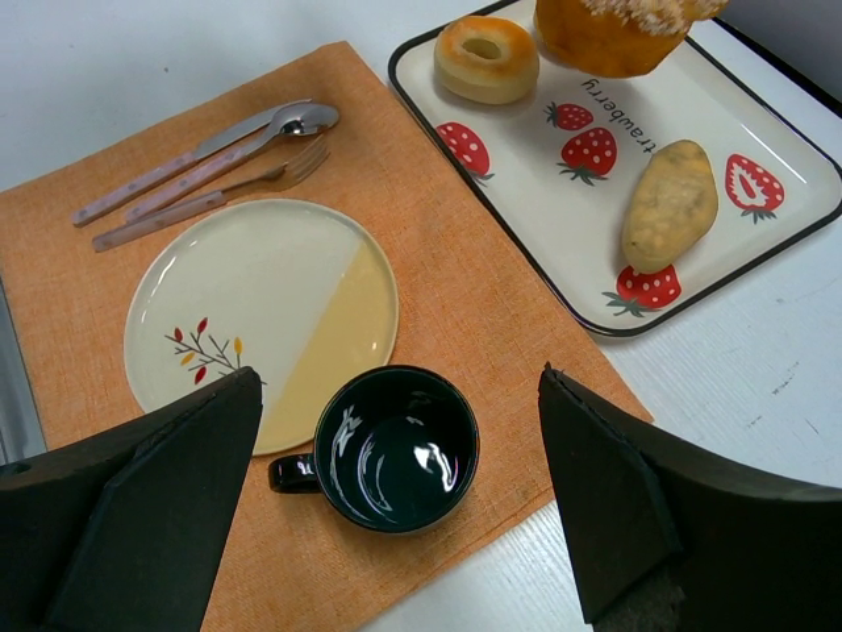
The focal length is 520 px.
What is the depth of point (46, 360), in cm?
38.4
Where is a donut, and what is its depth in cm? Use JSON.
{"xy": [487, 55], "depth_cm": 46.2}
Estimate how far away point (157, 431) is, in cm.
9.4
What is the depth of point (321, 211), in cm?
42.5
